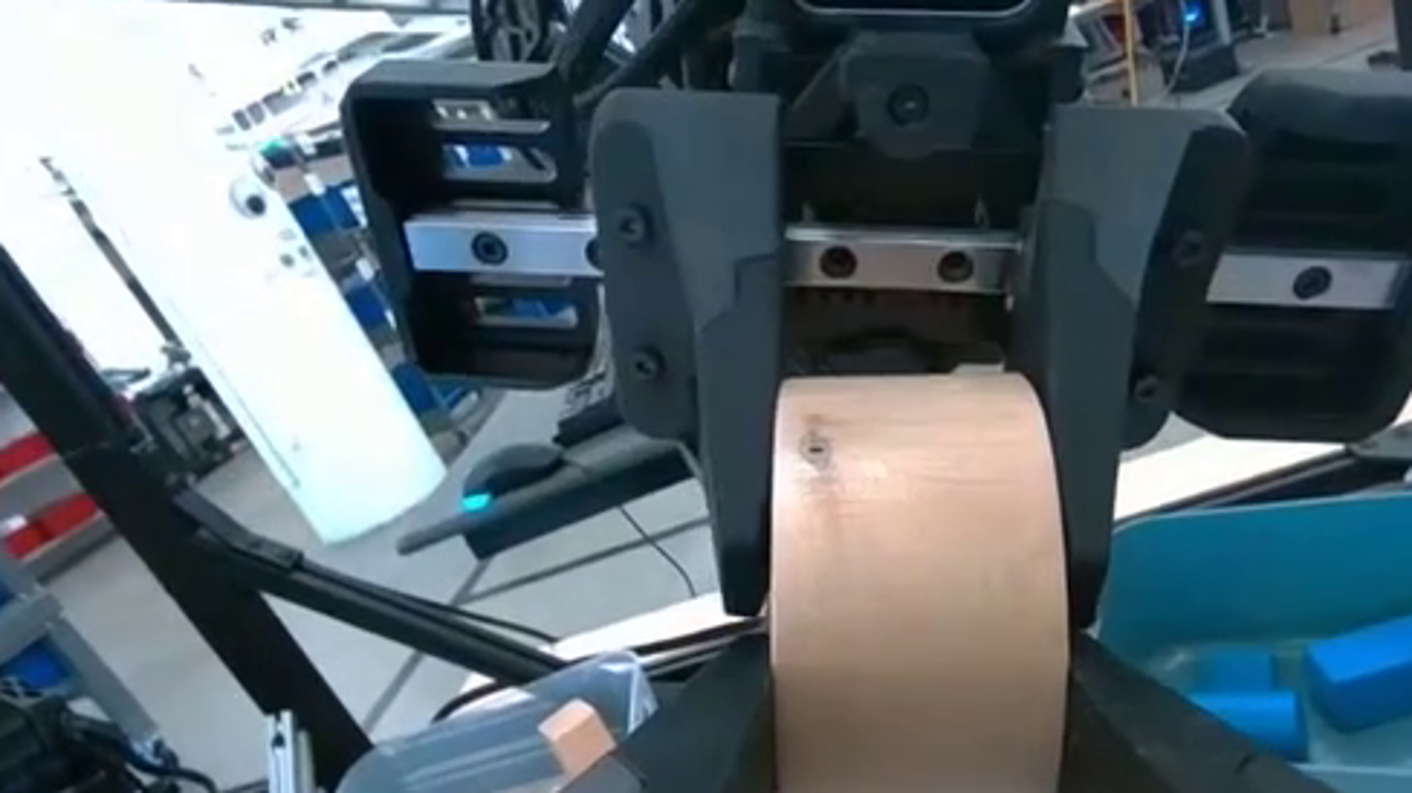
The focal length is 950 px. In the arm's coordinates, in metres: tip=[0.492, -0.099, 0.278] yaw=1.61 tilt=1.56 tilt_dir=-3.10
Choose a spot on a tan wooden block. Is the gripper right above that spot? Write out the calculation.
Tan wooden block: pixel (912, 597)
Going straight down, the gripper lands at: (891, 680)
Offset right in the picture ≈ 0.006 m
Offset up in the picture ≈ -0.006 m, after correcting for the viewing angle (in raw pixels, the point is above the landing spot)
Picture right, in the arm's axes = (cos(yaw), sin(yaw)) = (cos(1.61), sin(1.61)) = (-0.039, 0.999)
Picture up, in the arm's axes = (-sin(yaw), cos(yaw)) = (-0.999, -0.039)
Move = offset right × picture right + offset up × picture up = 0.006 × (-0.039, 0.999) + (-0.006) × (-0.999, -0.039) = (0.006, 0.006) m
New position = tip + move = (0.492, -0.099) + (0.006, 0.006) = (0.498, -0.093) m
Length of the move = √(0.006² + 0.006²) = 0.008 m
Lined up (within 0.02 m)? 0.008 < 0.02, so yes
